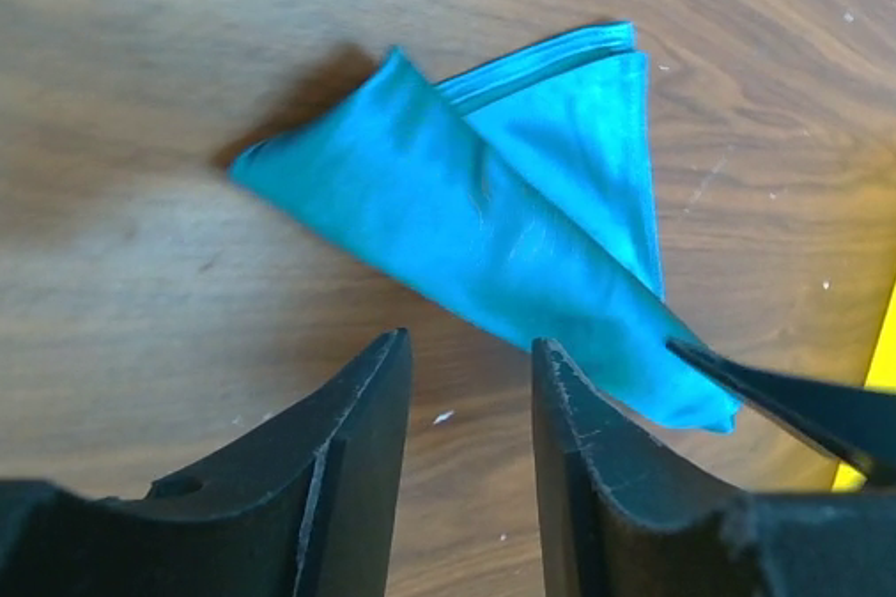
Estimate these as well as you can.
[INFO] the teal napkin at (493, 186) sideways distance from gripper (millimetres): 4 to the right
